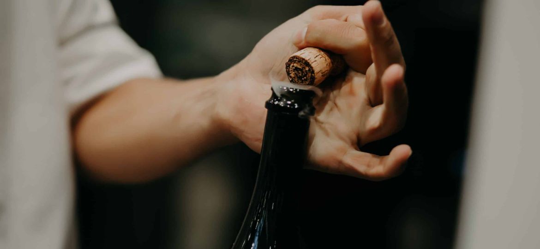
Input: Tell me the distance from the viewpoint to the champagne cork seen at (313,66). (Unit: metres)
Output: 0.334 m
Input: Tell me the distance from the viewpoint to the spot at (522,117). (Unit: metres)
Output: 0.486 m
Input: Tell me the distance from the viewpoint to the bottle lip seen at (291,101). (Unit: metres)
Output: 0.325 m
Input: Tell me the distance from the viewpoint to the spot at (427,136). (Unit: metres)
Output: 0.465 m
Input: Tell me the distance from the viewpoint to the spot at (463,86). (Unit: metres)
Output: 0.491 m
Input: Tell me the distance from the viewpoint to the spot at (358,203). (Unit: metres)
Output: 0.460 m
